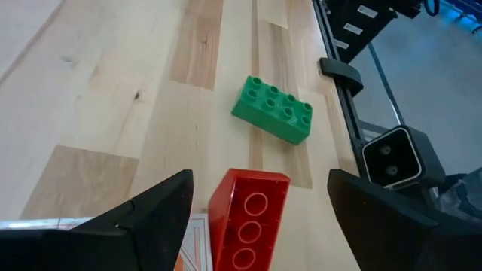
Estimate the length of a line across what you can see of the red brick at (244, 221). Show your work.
Physical size ≈ 4.2 cm
Opposite edges: (207, 212), (278, 229)
Size in the image = √((278 − 207)² + (229 − 212)²) = 73 px
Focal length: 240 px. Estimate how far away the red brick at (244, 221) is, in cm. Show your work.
Distance = focal length × physical size / size in the image = 240 × 4.2 / 73 = 13.8 cm
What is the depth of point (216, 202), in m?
0.137
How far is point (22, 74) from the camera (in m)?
0.156
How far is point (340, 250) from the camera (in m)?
0.174
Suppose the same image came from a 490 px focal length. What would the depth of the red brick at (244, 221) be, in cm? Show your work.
Distance = focal length × physical size / size in the image = 490 × 4.2 / 73 = 28.2 cm
